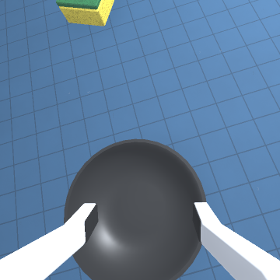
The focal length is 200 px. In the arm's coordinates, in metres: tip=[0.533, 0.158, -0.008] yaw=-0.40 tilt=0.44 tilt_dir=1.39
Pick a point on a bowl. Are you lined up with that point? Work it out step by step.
Bowl: pixel (138, 211)
Going straight down, the gripper lands at: (154, 208)
Gap right in the picture: about -0.017 m
Gap up in the picture: about -0.004 m
Picture right, in the arm's axes = (cos(yaw), sin(yaw)) = (cos(-0.40), sin(-0.40)) = (0.921, -0.389)
Picture up, in the arm's axes = (-sin(yaw), cos(yaw)) = (0.389, 0.921)
Move = gap right * picture right + gap up * picture up = -0.017 * (0.921, -0.389) + (-0.004) * (0.389, 0.921) = (-0.017, 0.003) m
Goal = tip + move = (0.533, 0.158) + (-0.017, 0.003) = (0.516, 0.161) m
Distance to move = sqrt((-0.017)^2 + 0.003^2) = 0.017 m
Lined up (within 0.02 m)? 0.017 < 0.02, so yes
